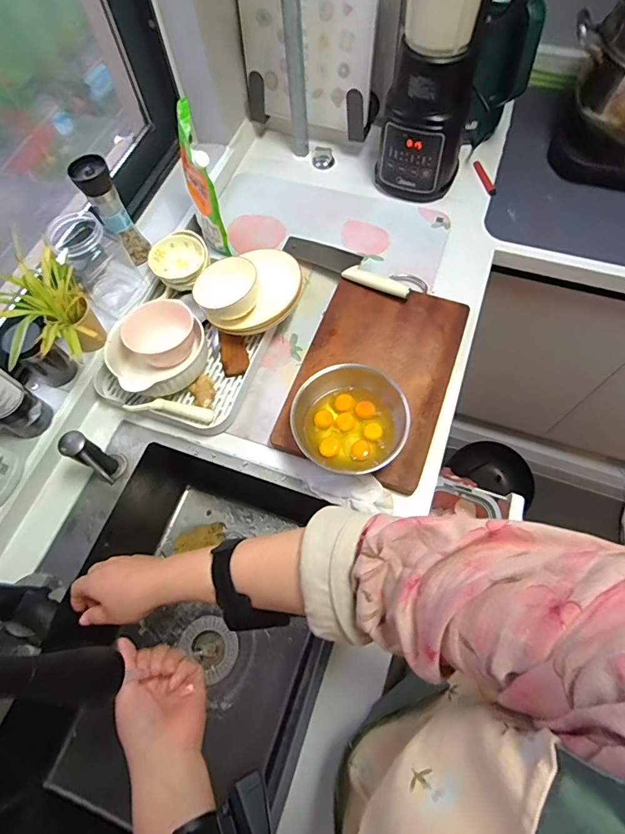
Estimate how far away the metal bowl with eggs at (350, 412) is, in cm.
66.6
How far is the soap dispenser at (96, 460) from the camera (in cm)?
65.7
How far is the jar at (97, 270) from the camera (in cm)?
75.8
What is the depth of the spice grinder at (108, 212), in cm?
76.1
